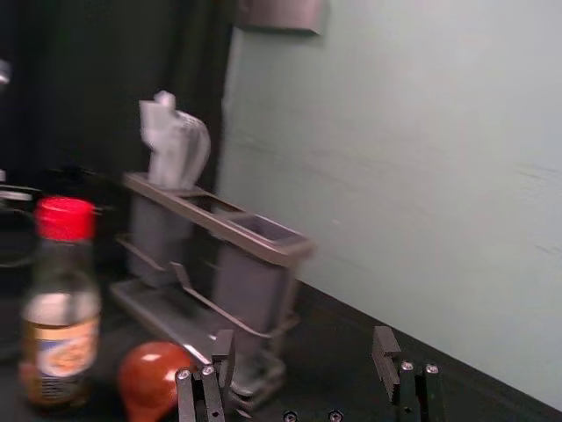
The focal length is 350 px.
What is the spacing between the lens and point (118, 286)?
17.06 inches

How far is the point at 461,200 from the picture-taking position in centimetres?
73.1

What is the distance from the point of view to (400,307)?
83.1 centimetres

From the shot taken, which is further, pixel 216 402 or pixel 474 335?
pixel 474 335

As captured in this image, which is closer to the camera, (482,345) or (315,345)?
(315,345)

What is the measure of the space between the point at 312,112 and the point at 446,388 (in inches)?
26.79

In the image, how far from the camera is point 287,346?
439 millimetres

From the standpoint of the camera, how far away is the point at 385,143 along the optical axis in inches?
31.60

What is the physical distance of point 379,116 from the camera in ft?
2.63

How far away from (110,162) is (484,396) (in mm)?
935

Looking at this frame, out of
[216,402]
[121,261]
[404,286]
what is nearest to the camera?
[216,402]

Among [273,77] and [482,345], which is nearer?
[482,345]

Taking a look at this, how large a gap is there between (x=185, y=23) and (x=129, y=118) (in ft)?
0.94

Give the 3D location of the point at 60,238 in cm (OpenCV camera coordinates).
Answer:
(-15.2, 1.8, 23.7)

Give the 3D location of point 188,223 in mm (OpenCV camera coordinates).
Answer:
(-109, 14, 408)

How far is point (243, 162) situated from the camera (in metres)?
1.03

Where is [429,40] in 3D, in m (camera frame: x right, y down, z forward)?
(0.316, -0.363, 0.724)

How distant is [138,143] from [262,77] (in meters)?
0.39

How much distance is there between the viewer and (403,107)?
2.530 ft

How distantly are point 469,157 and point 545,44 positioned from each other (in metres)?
0.23

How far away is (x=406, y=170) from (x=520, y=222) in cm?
24.6

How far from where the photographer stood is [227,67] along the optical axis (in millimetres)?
986

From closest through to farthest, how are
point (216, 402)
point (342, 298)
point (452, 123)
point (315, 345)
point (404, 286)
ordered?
point (216, 402)
point (315, 345)
point (452, 123)
point (404, 286)
point (342, 298)
